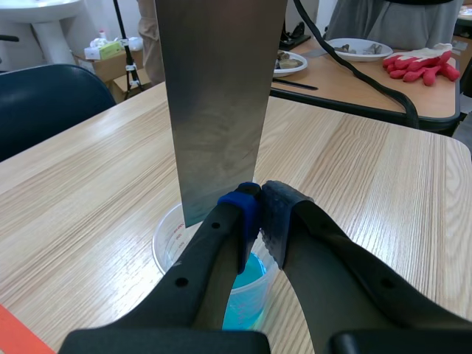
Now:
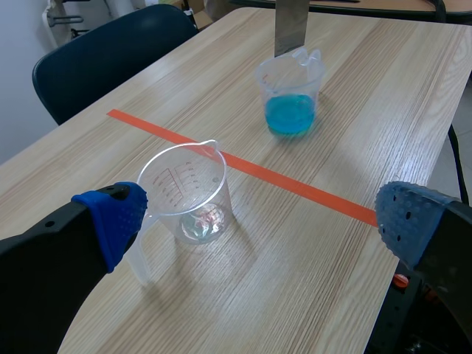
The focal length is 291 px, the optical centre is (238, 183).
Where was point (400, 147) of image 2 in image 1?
out of view
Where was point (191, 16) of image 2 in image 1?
[134, 71]
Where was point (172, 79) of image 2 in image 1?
[51, 179]
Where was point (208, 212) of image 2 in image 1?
out of view
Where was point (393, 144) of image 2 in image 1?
out of view
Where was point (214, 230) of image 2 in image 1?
out of view
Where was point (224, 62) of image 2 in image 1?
[137, 157]
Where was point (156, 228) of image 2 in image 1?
out of view
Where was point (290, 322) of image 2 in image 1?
out of view
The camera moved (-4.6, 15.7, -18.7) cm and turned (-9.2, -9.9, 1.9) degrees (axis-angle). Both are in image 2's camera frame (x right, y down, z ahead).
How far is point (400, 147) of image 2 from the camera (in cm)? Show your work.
In image 1: out of view, so can't triangulate
Estimated depth ≈ 38.9 cm
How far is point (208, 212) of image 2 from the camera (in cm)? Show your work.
In image 1: out of view, so can't triangulate
Estimated depth ≈ 29.2 cm
